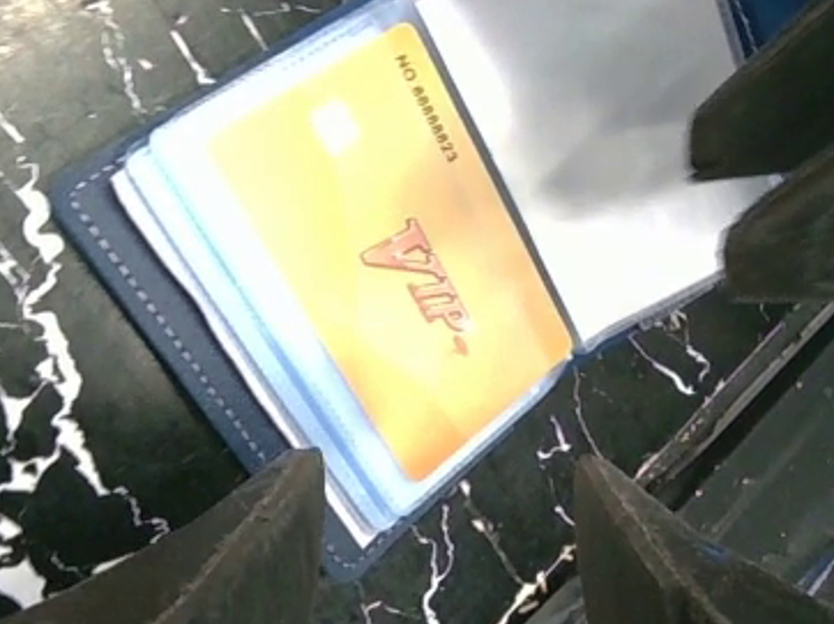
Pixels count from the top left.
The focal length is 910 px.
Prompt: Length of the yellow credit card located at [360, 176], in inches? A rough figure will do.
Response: 3 inches.

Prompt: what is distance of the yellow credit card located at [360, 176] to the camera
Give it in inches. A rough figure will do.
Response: 7 inches.

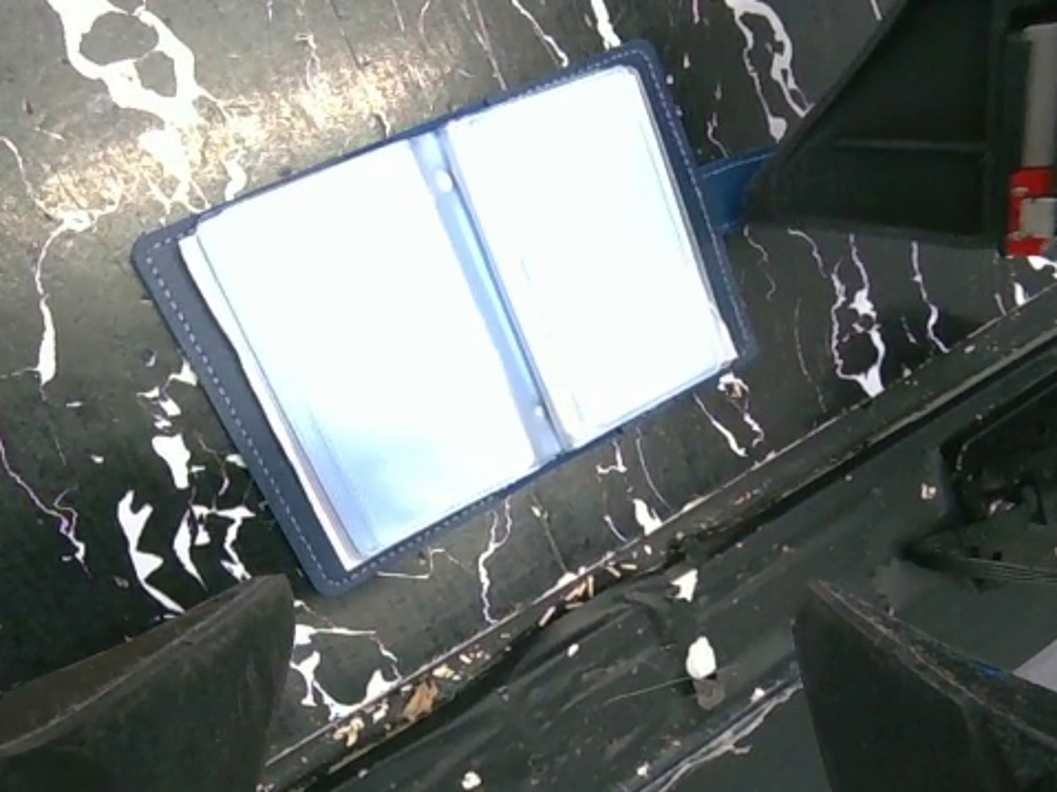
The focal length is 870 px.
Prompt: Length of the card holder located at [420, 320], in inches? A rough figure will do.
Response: 6 inches.

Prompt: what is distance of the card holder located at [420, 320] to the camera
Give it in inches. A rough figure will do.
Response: 9 inches.

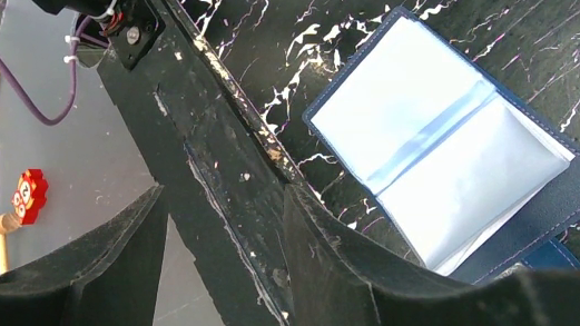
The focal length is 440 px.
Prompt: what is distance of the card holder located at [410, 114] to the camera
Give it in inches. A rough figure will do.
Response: 11 inches.

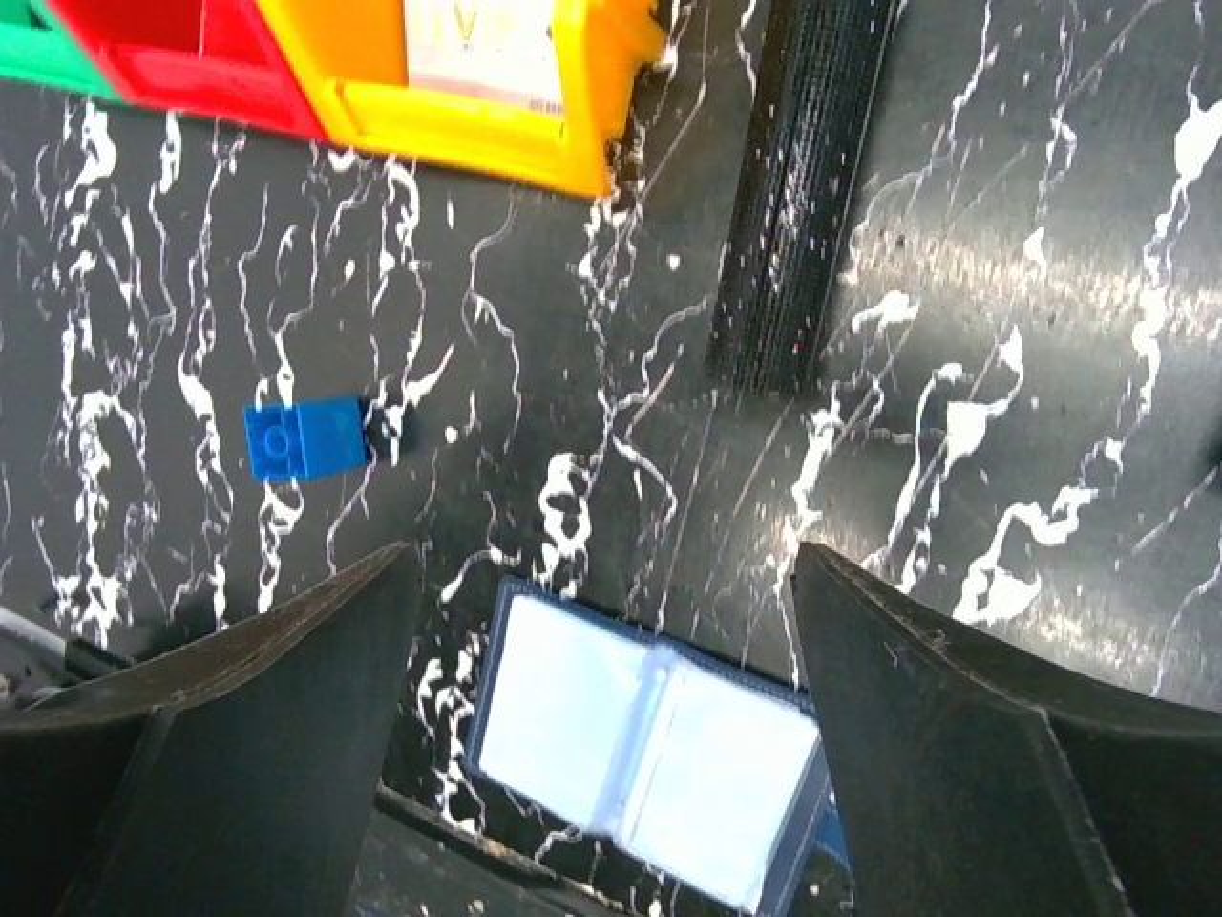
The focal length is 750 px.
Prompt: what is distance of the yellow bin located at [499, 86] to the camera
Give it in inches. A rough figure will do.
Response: 11 inches.

